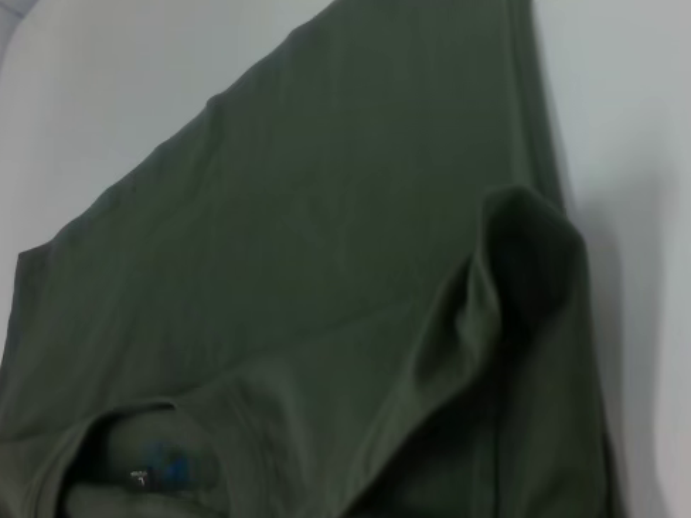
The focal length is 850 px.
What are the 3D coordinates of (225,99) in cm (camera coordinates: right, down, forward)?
(-8.0, -10.7, 57.0)

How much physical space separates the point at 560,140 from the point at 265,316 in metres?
0.176

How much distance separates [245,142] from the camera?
524mm

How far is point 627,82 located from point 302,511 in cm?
20.5

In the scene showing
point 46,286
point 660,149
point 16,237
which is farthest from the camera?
point 16,237

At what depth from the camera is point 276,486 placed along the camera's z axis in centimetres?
36.9

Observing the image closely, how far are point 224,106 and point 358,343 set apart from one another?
256mm

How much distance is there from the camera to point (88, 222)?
66.8 centimetres

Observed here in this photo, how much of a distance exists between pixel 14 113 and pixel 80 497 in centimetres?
66.1

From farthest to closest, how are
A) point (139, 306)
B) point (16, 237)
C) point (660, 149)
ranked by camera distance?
point (16, 237) > point (139, 306) > point (660, 149)

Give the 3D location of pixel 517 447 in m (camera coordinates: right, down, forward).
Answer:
(0.053, 0.058, 0.269)

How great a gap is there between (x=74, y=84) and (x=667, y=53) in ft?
2.227

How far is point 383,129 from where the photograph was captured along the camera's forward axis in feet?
1.376

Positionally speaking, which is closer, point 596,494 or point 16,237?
point 596,494

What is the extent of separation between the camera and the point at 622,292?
282 millimetres

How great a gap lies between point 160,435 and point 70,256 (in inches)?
11.23

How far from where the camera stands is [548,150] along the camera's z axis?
33.0 cm

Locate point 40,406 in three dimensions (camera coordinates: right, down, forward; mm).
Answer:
(-212, 103, 600)

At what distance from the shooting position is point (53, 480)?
454mm

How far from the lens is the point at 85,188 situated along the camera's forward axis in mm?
708

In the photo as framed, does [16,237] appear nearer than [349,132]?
No

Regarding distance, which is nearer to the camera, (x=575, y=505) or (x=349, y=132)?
(x=575, y=505)

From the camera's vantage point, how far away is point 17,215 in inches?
32.45
